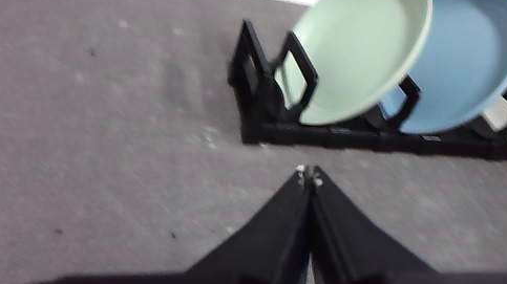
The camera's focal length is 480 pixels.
Q1. Would the plate at (465, 67) remain out ahead of the end effector after it moves 20 cm forward? (Y/N)
A1. Y

Q2. Should the TCP slide left or right to align with the plate at (465, 67)?
A2. right

